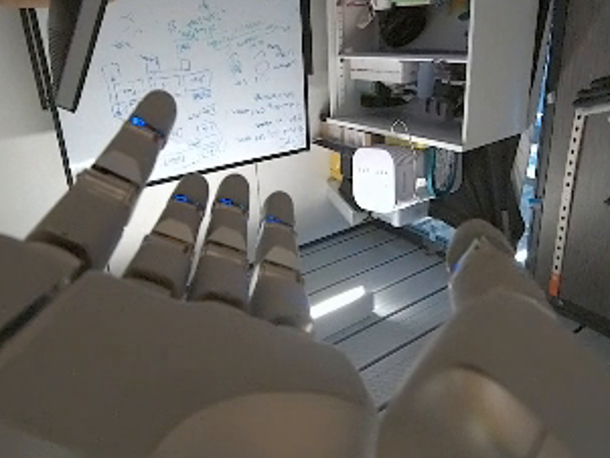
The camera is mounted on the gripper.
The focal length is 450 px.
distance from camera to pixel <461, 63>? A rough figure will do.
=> approximately 76 inches
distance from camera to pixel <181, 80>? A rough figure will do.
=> approximately 75 inches
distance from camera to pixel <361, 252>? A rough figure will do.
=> approximately 107 inches
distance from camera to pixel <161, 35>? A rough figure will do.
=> approximately 72 inches
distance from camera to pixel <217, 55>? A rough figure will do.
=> approximately 77 inches
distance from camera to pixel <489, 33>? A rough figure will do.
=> approximately 66 inches
